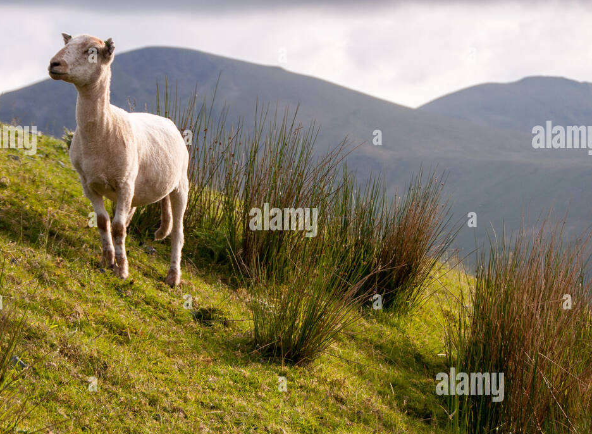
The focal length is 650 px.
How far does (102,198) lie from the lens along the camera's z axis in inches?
244

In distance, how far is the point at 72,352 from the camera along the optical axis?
4889mm

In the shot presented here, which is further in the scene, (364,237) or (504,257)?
(364,237)

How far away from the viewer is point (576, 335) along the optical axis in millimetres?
6265

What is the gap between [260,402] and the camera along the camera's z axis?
5363mm

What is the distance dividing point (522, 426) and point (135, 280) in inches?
154

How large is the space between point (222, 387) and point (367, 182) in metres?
3.87

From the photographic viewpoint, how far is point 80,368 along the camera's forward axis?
15.7 feet

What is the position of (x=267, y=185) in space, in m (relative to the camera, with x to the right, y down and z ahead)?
(-0.34, -0.38, 7.70)

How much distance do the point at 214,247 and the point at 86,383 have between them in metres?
3.27

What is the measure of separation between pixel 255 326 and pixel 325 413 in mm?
1125

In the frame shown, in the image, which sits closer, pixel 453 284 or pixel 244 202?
pixel 244 202

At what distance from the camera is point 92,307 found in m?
5.65

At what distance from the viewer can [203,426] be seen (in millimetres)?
4757

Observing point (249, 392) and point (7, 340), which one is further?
point (249, 392)

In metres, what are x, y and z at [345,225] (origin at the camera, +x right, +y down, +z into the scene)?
(0.61, 0.11, 8.07)

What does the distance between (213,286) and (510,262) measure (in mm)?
3212

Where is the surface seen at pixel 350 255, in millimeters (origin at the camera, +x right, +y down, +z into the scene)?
(651, 464, 7688)

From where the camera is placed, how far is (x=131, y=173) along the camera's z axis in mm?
6144

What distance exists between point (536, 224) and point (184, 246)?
409 cm

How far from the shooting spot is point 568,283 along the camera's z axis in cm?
616

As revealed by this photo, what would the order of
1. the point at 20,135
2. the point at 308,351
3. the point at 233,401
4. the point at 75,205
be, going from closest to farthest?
the point at 233,401 < the point at 308,351 < the point at 75,205 < the point at 20,135

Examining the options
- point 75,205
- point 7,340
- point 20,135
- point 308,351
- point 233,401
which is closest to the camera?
point 7,340
